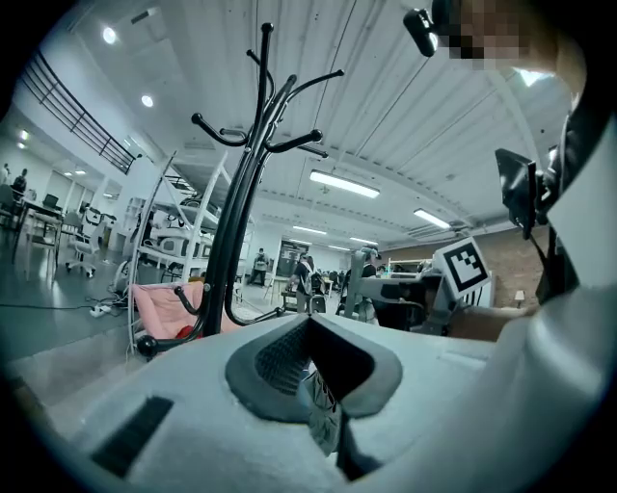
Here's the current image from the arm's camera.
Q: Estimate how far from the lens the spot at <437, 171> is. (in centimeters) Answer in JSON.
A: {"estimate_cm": 179.9}
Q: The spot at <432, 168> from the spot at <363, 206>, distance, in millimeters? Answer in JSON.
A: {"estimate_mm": 1912}
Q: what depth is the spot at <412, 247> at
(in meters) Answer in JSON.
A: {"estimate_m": 4.389}
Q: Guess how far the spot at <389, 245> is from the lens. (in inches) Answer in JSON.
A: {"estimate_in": 185.0}
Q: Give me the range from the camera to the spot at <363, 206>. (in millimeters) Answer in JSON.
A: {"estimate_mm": 3575}
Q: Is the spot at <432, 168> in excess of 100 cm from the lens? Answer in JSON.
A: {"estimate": true}
